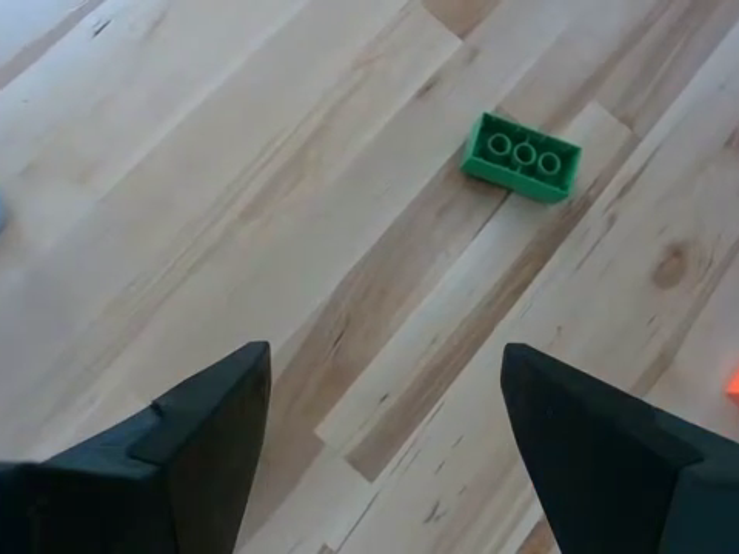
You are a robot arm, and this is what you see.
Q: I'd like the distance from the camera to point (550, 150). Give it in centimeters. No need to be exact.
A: I'd estimate 31 cm.
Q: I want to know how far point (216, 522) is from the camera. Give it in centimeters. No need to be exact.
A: Maybe 7 cm.
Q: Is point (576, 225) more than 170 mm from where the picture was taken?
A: Yes.
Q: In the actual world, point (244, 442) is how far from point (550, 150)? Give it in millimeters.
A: Roughly 281 mm in a straight line.
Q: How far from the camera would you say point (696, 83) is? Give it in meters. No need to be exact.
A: Looks like 0.35 m.
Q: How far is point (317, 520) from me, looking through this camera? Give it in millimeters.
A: The camera is 273 mm from point (317, 520).
